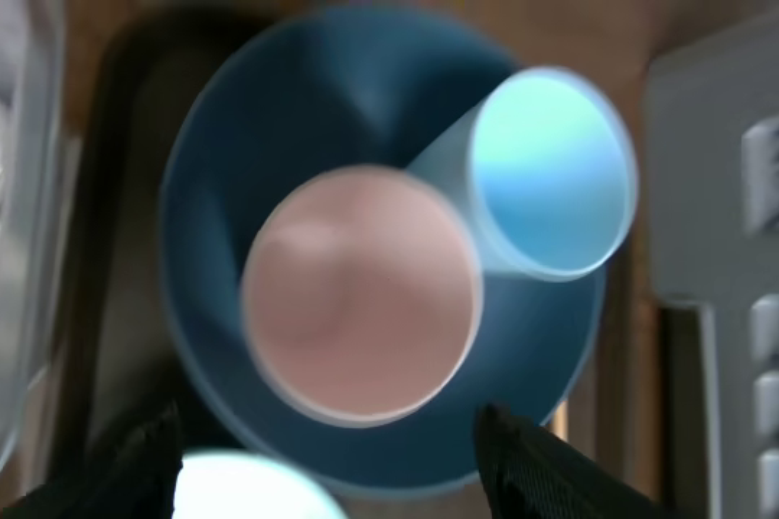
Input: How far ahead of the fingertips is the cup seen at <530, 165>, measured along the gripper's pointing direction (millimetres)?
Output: About 127 millimetres
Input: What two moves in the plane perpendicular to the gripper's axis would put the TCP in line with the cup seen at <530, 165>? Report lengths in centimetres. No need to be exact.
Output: Right by 9 centimetres, up by 2 centimetres
